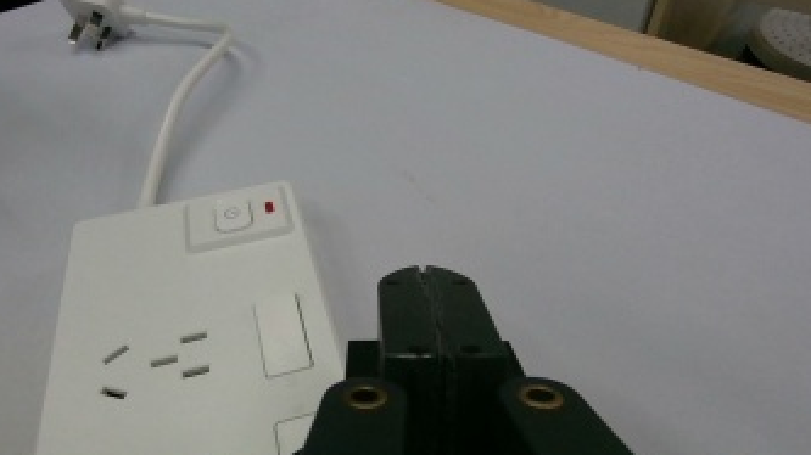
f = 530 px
**Turned a quarter turn counterclockwise, would the plug sit above the switch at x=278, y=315 in the picture?**
no

**Suppose a haze effect is added that grows stronger toward the bottom of the picture; which of the plug or the switch looks hazier?**
the switch

**Which of the plug or the switch would a wiper moving downward from the image's top border reach sooner?**
the plug

**Pulling the power strip toward the side edge of the photo it's farthest from: right or left?**
right

**If the switch and the plug were both pushed leftward across the camera's view, which of the switch or the plug would be in the lead?**
the plug

**Would the power strip need a longer hook than the plug to pull it in to the camera?**
no

